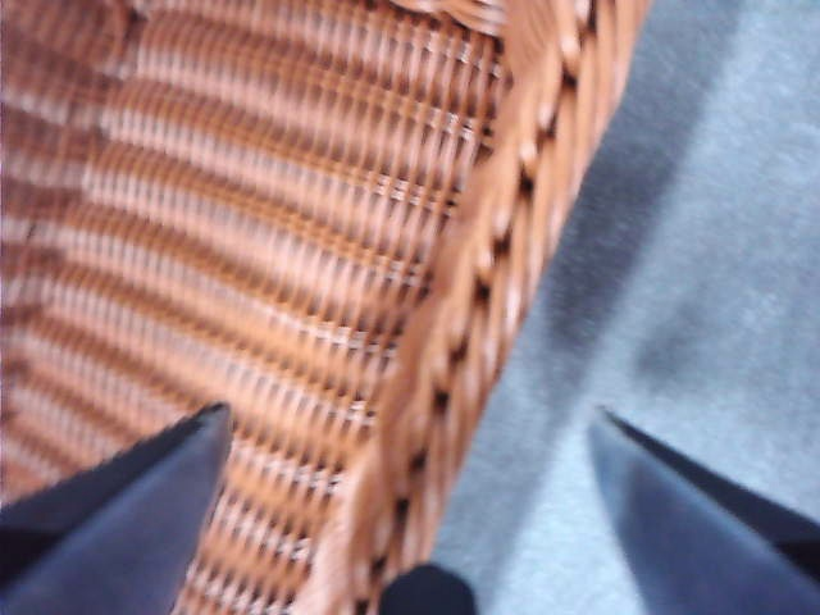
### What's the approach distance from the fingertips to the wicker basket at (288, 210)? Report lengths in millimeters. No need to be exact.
60

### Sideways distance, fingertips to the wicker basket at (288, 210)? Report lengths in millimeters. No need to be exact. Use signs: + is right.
-40

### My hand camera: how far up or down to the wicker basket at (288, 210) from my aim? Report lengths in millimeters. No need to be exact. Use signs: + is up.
36

